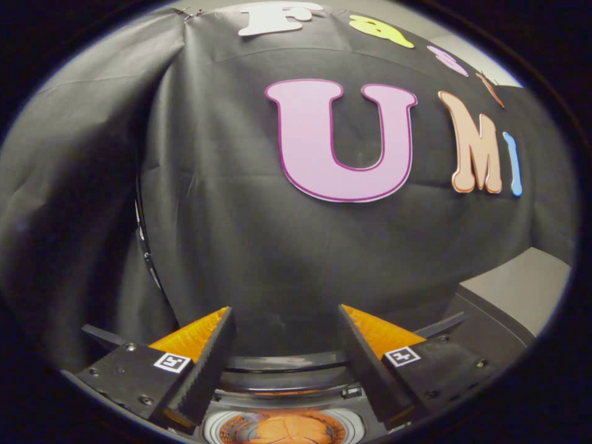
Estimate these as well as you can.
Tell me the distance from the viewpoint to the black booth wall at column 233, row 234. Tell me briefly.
Maybe 371 millimeters.
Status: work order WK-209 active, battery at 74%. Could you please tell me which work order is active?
WK-209
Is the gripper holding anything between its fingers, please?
No, it's empty.
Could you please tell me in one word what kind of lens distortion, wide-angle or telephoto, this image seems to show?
Wide-angle
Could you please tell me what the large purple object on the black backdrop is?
It is a cutout of the letter U.
